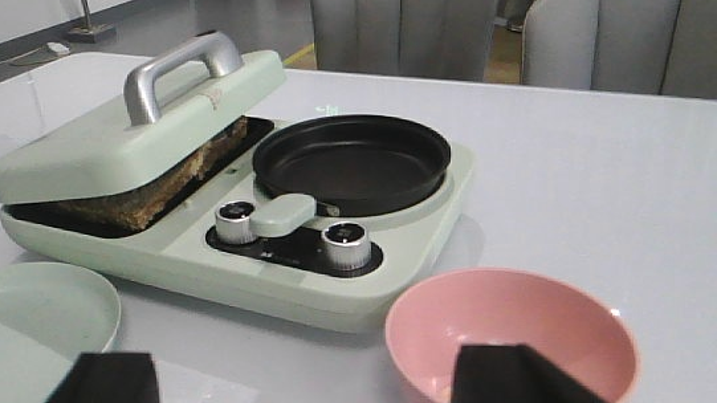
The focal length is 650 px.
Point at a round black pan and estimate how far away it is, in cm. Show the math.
Pixel: (365, 166)
Edge pixels: (253, 165), (447, 165)
Apparent size = 447 - 253 = 194 px
True size ≈ 15.7 cm
Depth = focal length × true size / apparent size = 650 × 15.7 / 194 = 52.6 cm
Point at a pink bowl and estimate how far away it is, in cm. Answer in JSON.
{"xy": [456, 309], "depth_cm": 41.4}
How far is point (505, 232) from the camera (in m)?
0.563
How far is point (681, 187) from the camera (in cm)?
60.9
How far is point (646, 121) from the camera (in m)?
0.747
